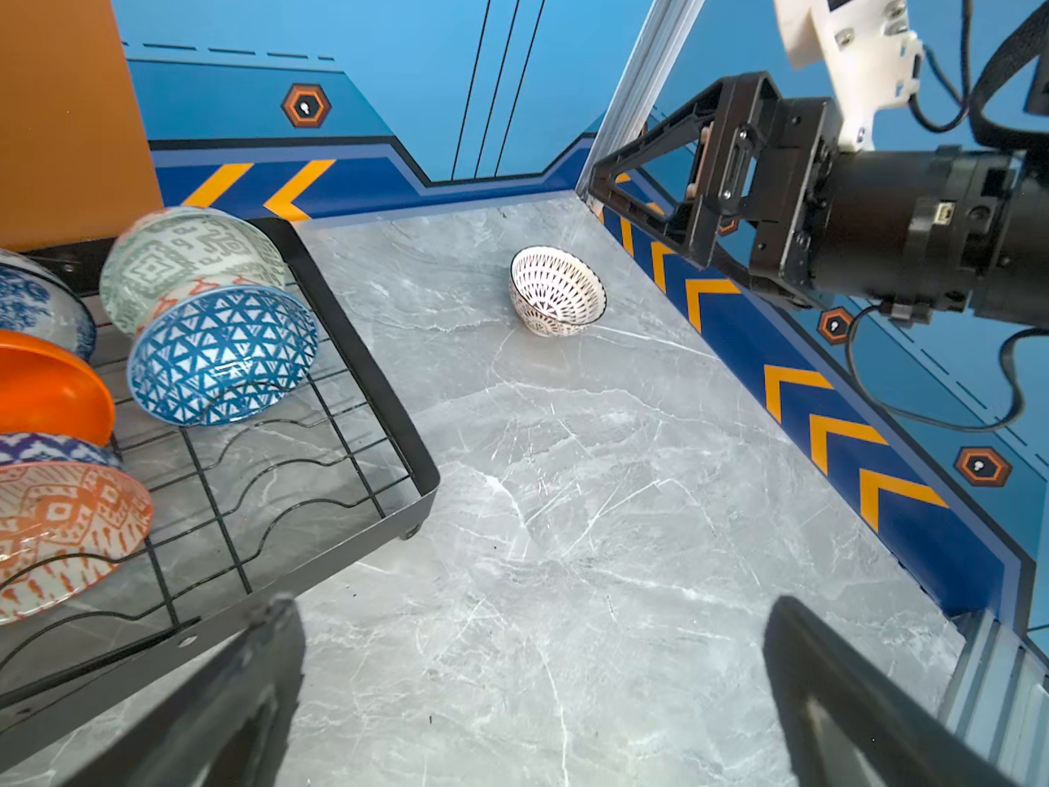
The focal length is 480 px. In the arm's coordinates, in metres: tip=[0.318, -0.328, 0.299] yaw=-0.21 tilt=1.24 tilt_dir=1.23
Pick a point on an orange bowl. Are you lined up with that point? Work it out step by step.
Orange bowl: pixel (47, 386)
Where the gripper would land, going straight down: (370, 765)
Gap right in the picture ≈ -0.231 m
Gap up in the picture ≈ 0.158 m
Picture right, in the arm's axes = (cos(yaw), sin(yaw)) = (cos(-0.21), sin(-0.21)) = (0.978, -0.208)
Picture up, in the arm's axes = (-sin(yaw), cos(yaw)) = (0.208, 0.978)
Move = gap right × picture right + gap up × picture up = -0.231 × (0.978, -0.208) + 0.158 × (0.208, 0.978) = (-0.193, 0.203) m
Target = tip + move = (0.318, -0.328) + (-0.193, 0.203) = (0.125, -0.125) m
Distance to move = √((-0.193)² + 0.203²) = 0.280 m
Lined up (within 0.02 m)? 0.280 ≥ 0.02, so no
